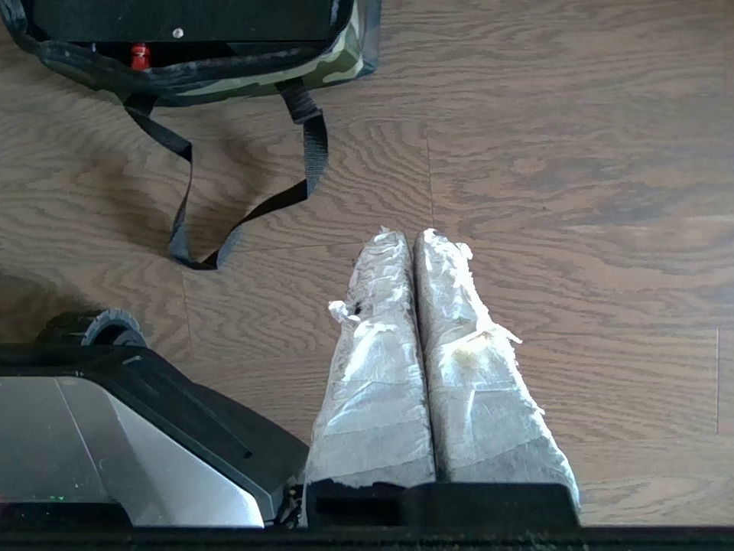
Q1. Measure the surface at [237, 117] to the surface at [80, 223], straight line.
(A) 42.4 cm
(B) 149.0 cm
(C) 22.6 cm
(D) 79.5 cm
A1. (C)

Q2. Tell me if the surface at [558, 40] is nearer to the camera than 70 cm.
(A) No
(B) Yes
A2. (B)

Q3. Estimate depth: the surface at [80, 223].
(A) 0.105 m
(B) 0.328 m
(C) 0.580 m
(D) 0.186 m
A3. (C)

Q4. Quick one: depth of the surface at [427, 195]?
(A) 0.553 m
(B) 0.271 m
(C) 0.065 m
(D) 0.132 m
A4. (A)

